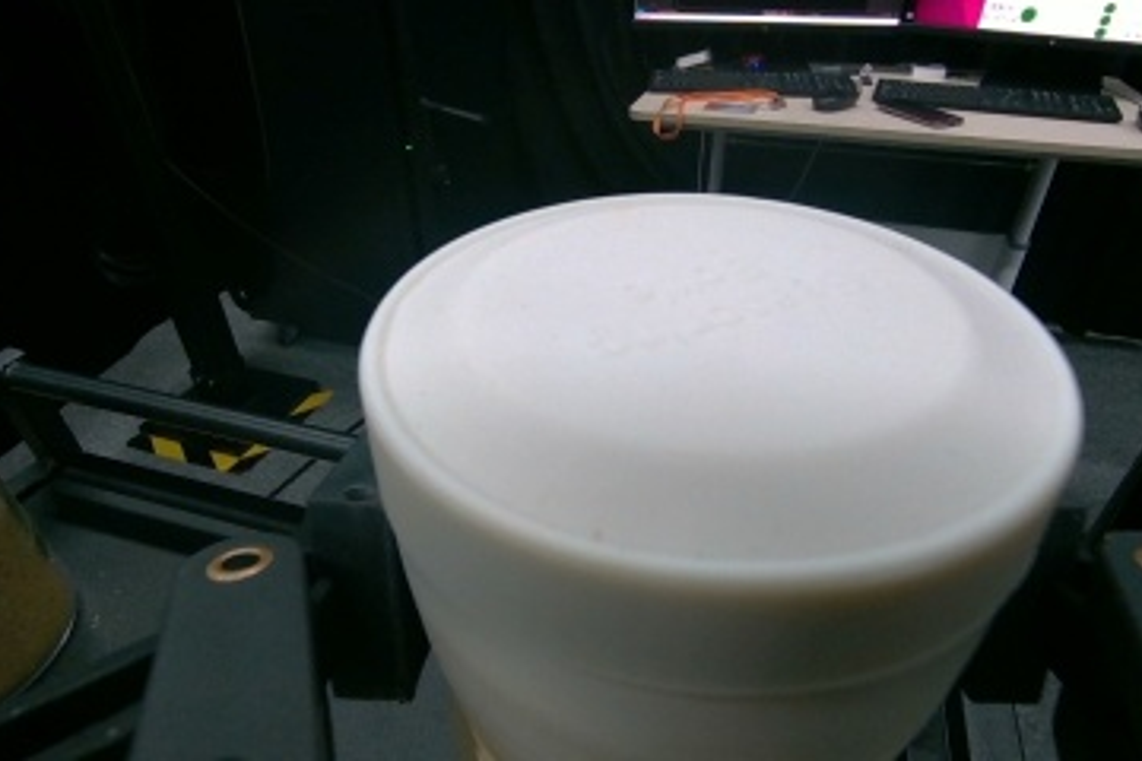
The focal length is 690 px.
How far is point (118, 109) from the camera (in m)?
1.253
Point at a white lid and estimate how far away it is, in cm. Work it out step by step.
Location: (696, 378)
Edge pixels: (362, 362), (1078, 398)
Size in the image = sqrt((1078 - 362)**2 + (398 - 362)**2) = 717 px
True size ~ 6.7 cm
Depth = focal length * true size / size in the image = 690 * 6.7 / 717 = 6.4 cm
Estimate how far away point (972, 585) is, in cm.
5.3
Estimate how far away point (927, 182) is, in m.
1.845
